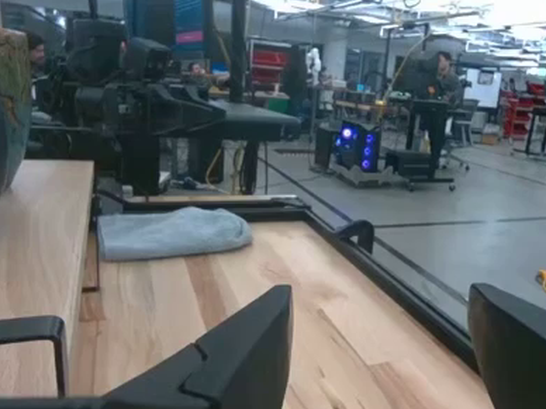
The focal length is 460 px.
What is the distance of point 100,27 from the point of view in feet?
2.079

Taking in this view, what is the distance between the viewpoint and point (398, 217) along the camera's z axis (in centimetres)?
393.3

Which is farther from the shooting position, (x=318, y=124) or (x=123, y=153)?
(x=318, y=124)

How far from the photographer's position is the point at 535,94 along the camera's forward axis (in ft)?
18.531

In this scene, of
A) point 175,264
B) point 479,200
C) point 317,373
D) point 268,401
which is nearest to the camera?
point 268,401

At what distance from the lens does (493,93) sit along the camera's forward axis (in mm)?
5768

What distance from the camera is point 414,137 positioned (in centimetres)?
511.5

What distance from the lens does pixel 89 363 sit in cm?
41.4

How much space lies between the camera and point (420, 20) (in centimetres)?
572.4

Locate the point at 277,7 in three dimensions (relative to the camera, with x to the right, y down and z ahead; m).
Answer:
(0.085, -2.490, 5.908)

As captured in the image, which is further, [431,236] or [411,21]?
[411,21]

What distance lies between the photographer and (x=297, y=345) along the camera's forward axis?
447mm

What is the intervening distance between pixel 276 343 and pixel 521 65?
6.731 metres

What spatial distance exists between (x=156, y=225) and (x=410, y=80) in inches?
187.87

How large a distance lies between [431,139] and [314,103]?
1617 mm

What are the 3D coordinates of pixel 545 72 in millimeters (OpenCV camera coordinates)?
(3556, -1743, 5576)

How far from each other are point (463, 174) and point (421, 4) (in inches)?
88.81

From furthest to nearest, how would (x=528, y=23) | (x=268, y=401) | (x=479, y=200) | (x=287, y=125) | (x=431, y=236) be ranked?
1. (x=528, y=23)
2. (x=479, y=200)
3. (x=431, y=236)
4. (x=287, y=125)
5. (x=268, y=401)

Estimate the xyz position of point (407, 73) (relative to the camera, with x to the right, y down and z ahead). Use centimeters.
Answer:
(149.8, -145.6, 496.7)

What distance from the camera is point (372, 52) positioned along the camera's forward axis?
5.841 metres

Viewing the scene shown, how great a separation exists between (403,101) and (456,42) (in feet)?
4.410

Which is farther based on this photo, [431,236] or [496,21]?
[496,21]

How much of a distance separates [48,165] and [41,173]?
3.9 centimetres
